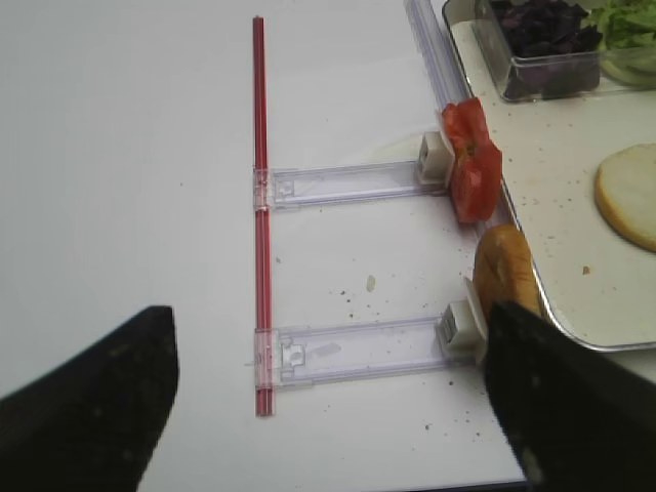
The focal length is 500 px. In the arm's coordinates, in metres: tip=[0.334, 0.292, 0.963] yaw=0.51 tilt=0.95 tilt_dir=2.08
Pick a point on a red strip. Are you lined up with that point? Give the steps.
Red strip: pixel (263, 261)
Spot straight below the gripper: (328, 464)
Offset right in the image ≈ -0.047 m
Offset up in the image ≈ 0.135 m
Image right, in the arm's axes = (cos(yaw), sin(yaw)) = (cos(0.51), sin(0.51)) = (0.873, 0.488)
Image up, in the arm's axes = (-sin(yaw), cos(yaw)) = (-0.488, 0.873)
Move = offset right × image right + offset up × image up = -0.047 × (0.873, 0.488) + 0.135 × (-0.488, 0.873) = (-0.107, 0.095) m
Target = tip + move = (0.334, 0.292) + (-0.107, 0.095) = (0.227, 0.387) m
Distance to move = √((-0.107)² + 0.095²) = 0.143 m
Lined up (within 0.02 m)? 0.143 ≥ 0.02, so no
